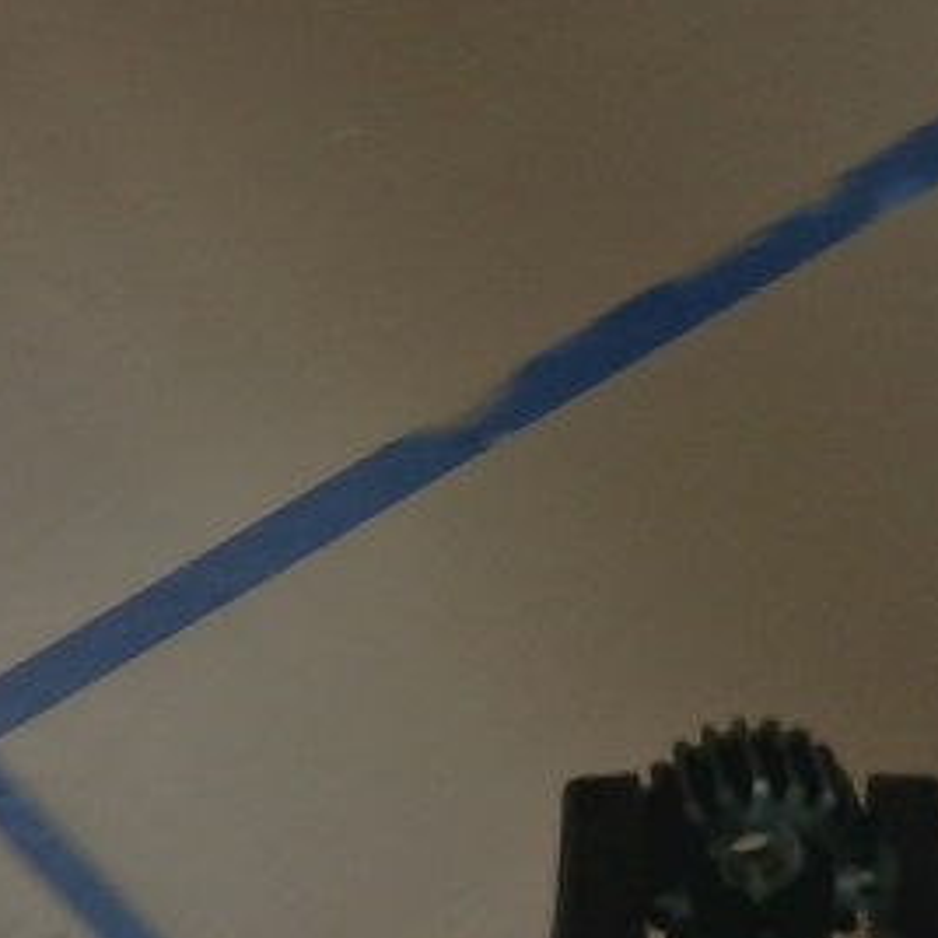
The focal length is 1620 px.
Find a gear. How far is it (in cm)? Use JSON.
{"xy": [754, 810], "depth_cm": 14.2}
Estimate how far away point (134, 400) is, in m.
0.271
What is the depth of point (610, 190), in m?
0.264
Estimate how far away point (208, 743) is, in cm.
29.2
